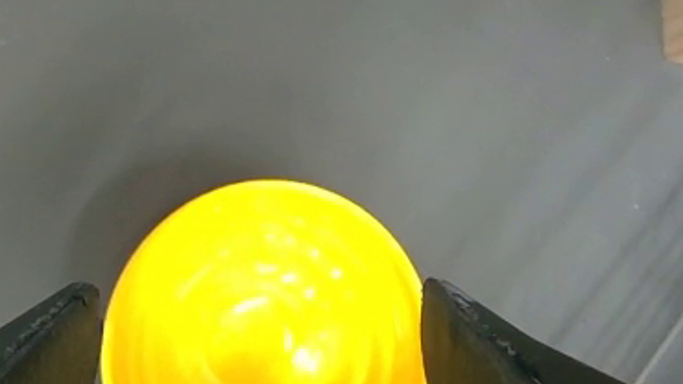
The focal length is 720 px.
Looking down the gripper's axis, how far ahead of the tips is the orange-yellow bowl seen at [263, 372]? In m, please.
0.056 m
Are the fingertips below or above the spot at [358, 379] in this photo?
above
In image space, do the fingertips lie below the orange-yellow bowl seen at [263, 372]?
no
